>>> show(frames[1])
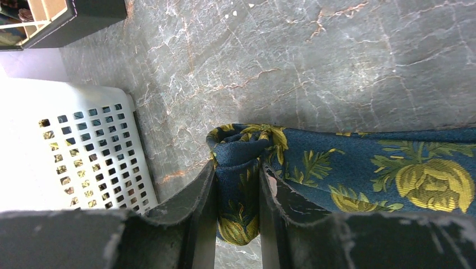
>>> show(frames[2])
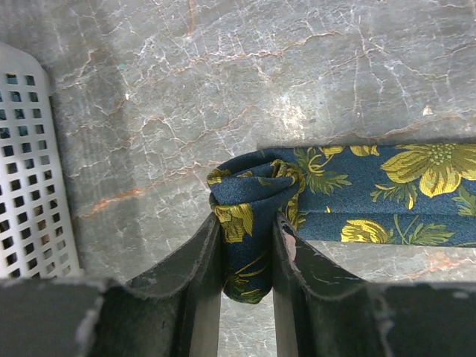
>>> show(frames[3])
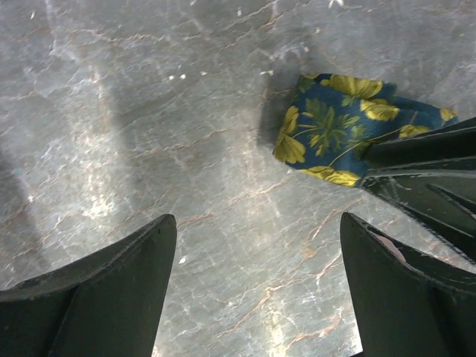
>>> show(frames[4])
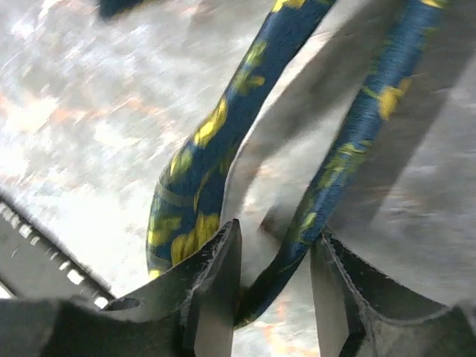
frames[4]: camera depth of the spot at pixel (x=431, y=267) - 5 inches.
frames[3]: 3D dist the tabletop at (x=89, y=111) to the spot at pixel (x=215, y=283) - 6 inches.
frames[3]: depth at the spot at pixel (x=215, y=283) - 10 inches.
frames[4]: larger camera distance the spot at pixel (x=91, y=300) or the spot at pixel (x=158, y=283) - The spot at pixel (x=91, y=300).
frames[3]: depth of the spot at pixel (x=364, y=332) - 4 inches.
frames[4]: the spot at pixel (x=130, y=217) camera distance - 8 inches.
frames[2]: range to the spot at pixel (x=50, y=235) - 9 inches.
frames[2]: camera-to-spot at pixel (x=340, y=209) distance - 6 inches.
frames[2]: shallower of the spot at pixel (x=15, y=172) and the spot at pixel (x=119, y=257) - The spot at pixel (x=15, y=172).
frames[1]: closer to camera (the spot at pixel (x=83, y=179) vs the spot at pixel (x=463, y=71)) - The spot at pixel (x=463, y=71).
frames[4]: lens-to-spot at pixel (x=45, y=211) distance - 9 inches.
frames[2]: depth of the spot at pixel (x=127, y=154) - 9 inches.
